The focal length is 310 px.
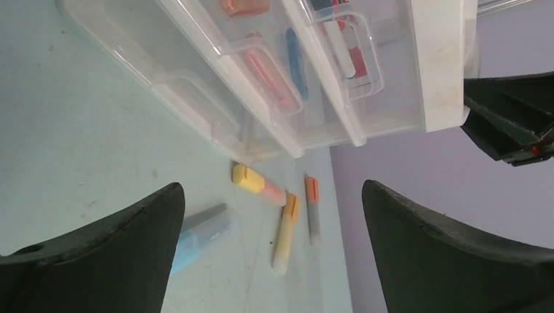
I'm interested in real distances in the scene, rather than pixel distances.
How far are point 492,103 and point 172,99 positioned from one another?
27.5 cm

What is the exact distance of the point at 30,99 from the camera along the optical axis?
166 millimetres

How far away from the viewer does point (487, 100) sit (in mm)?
268

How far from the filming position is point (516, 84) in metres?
0.262

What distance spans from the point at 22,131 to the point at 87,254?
13.0cm

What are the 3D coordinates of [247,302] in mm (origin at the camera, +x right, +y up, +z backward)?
(-31, -151, -322)

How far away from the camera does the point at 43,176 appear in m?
0.166

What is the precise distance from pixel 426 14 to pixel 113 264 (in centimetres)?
19.5

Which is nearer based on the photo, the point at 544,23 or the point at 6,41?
the point at 6,41

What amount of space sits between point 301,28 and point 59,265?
6.84 inches

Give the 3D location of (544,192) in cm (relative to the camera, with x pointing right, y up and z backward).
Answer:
(53.1, -7.2, -61.7)

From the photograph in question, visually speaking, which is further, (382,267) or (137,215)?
(382,267)

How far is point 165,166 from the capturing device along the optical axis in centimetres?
25.0

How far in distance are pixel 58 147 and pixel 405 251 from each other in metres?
0.186

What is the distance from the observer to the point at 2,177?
14.9 centimetres

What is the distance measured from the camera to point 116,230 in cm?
8.7

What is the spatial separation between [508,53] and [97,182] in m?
0.818

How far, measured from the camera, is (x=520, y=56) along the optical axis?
26.05 inches

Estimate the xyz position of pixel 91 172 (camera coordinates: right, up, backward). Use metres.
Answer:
(-0.115, -0.010, -0.192)

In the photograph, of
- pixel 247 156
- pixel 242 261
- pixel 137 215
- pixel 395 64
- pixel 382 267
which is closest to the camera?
pixel 137 215

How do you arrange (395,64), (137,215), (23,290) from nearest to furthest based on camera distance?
1. (23,290)
2. (137,215)
3. (395,64)

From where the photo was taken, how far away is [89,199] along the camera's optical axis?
188 mm

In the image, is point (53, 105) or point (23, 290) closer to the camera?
point (23, 290)
